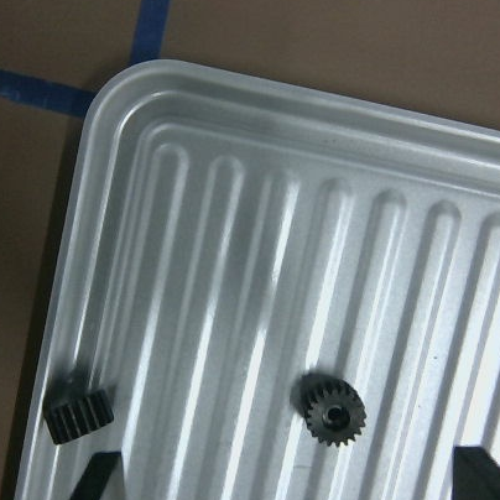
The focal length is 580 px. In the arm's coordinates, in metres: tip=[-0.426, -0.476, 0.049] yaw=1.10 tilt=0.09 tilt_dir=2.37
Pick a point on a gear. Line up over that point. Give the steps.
Gear: at (334, 413)
Going straight down, the gripper lands at: (271, 407)
Gap right in the image ~ 0.023 m
Gap up in the image ~ -0.001 m
Image right, in the arm's axes = (cos(yaw), sin(yaw)) = (cos(1.10), sin(1.10)) = (0.454, 0.891)
Image up, in the arm's axes = (-sin(yaw), cos(yaw)) = (-0.891, 0.454)
Move = gap right * image right + gap up * image up = 0.023 * (0.454, 0.891) + (-0.001) * (-0.891, 0.454) = (0.011, 0.020) m
Target = tip + move = (-0.426, -0.476) + (0.011, 0.020) = (-0.415, -0.456) m
Length of the move = sqrt(0.011**2 + 0.020**2) = 0.023 m
Lined up before moving (within 0.02 m)? 0.023 >= 0.02, so no
